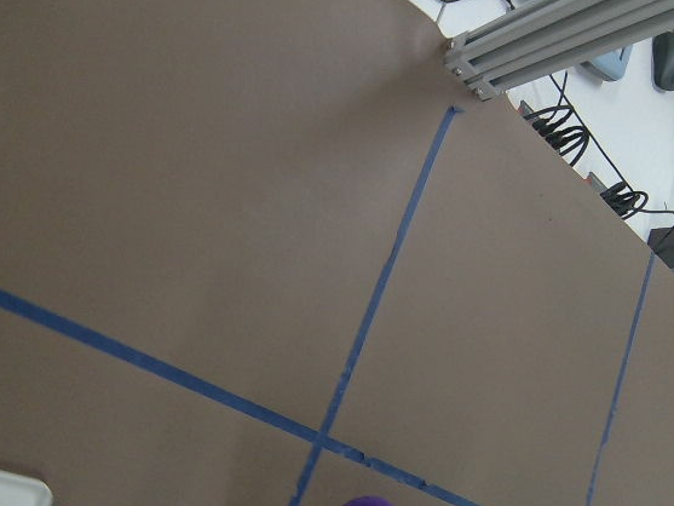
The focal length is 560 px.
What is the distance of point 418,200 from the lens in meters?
0.531

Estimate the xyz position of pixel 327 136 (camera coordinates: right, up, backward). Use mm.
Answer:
(-8, 98, -476)

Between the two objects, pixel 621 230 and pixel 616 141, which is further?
pixel 616 141

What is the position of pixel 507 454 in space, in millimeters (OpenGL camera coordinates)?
(177, -210, -584)

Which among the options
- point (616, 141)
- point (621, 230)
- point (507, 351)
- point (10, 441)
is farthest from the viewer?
point (616, 141)

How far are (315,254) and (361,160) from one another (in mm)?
97

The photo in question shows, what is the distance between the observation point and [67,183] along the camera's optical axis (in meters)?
0.357

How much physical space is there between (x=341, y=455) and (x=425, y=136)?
0.301 m

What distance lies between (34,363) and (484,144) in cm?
45.7

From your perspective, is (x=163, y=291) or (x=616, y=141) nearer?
(x=163, y=291)

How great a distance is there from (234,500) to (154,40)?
1.104 feet

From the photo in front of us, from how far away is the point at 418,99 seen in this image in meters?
0.538

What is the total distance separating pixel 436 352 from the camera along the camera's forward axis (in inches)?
21.01

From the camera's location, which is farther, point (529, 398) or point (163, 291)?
point (529, 398)

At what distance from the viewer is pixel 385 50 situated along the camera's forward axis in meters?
0.519

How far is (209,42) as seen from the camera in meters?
0.421

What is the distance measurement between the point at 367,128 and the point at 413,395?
244mm

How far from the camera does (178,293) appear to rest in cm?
39.4

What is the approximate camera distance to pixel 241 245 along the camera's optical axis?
42.5 centimetres

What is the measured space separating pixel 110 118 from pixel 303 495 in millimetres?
317

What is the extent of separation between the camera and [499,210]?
59.7 cm

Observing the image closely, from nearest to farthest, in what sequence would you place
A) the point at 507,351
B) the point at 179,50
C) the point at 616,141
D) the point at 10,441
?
the point at 10,441 < the point at 179,50 < the point at 507,351 < the point at 616,141

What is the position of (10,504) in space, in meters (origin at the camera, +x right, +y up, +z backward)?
(-0.196, -0.150, -0.326)
